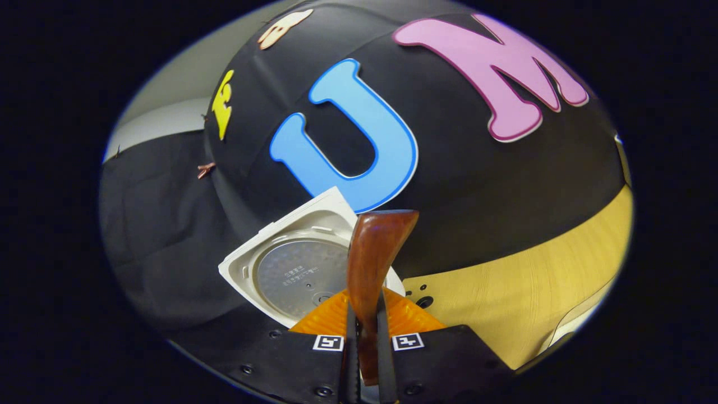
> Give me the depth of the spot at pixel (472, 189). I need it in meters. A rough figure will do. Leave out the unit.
0.29
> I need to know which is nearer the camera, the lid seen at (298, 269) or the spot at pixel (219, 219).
lid seen at (298, 269)
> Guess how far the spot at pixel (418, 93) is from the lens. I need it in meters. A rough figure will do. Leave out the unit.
0.23
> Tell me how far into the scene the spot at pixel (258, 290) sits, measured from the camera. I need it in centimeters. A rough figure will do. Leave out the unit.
22
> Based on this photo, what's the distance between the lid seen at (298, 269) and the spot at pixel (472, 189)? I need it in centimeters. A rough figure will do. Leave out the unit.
33
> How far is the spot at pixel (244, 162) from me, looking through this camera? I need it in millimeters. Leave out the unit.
481
